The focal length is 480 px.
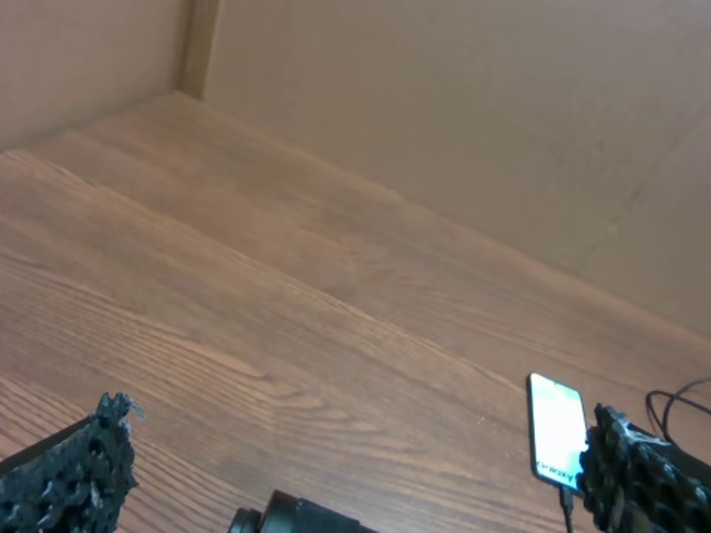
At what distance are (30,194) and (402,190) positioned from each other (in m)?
0.606

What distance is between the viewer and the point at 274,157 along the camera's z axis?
0.888 metres

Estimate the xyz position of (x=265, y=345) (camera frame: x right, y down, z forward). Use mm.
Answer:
(-99, 88, 537)

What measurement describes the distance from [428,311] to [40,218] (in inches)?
19.87

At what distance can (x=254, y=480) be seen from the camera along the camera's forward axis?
41.7cm

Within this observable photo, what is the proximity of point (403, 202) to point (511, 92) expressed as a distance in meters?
0.269

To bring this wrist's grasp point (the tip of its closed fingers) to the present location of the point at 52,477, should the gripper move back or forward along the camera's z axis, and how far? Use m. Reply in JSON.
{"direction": "back", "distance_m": 0.023}

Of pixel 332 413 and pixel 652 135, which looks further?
pixel 652 135

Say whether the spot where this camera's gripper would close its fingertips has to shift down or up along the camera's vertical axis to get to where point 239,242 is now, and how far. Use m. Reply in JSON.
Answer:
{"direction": "up", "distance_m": 0.067}

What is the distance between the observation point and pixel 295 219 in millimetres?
751

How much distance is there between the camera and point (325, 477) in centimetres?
44.1

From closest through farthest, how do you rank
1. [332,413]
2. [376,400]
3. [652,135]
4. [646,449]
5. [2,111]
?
[646,449] → [332,413] → [376,400] → [2,111] → [652,135]

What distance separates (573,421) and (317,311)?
351 millimetres

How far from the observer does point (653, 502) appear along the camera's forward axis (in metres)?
0.076

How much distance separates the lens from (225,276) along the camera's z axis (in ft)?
1.980

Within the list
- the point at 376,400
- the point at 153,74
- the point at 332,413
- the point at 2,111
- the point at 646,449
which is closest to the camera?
the point at 646,449

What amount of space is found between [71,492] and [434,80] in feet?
2.789

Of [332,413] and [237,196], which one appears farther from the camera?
[237,196]

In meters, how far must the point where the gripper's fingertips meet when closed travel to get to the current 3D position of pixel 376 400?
0.449

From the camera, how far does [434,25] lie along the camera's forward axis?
0.786 m

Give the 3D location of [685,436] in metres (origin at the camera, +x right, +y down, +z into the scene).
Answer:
(0.460, 0.237, 0.656)

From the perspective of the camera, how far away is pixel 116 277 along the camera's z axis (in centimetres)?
54.2

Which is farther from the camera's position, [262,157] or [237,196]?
[262,157]

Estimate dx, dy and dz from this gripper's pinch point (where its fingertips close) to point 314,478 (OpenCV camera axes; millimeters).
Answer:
(-38, 159, 341)

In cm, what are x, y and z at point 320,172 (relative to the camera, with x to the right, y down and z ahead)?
(-6.5, -17.6, 90.2)

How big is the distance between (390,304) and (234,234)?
237mm

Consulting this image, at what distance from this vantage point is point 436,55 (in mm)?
808
